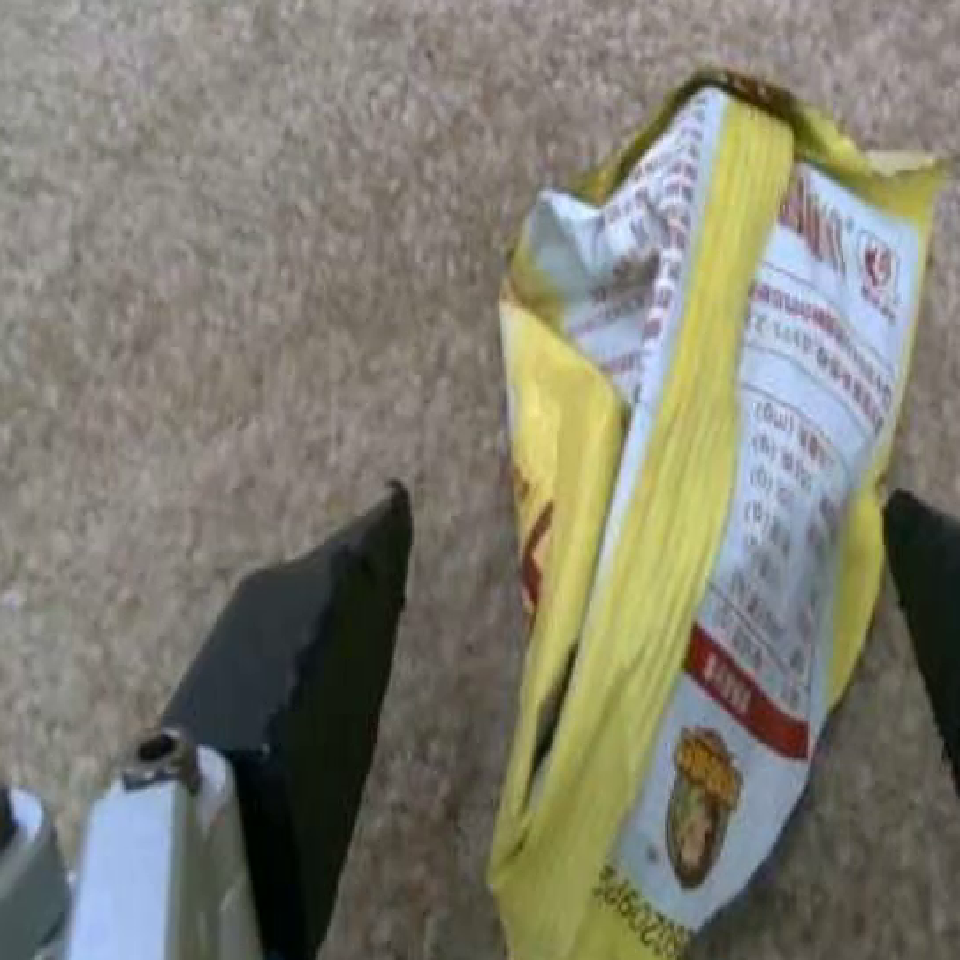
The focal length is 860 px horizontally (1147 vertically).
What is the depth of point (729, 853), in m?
0.110
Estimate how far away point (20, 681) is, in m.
0.131
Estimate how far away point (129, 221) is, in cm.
16.1
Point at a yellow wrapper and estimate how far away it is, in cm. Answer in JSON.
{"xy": [692, 575], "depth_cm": 10.4}
